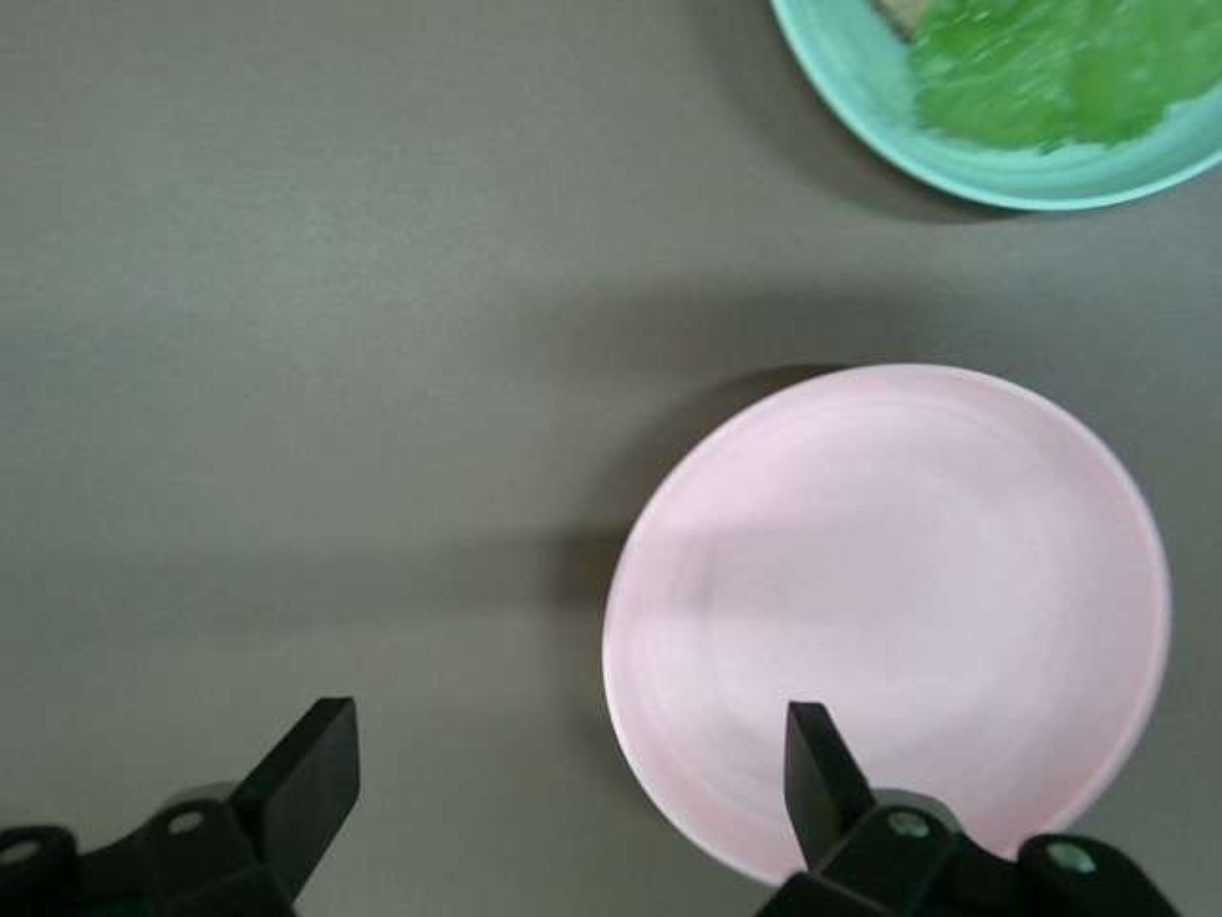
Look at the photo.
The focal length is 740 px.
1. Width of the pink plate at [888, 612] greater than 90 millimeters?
yep
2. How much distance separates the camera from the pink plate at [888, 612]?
Roughly 28.1 centimeters.
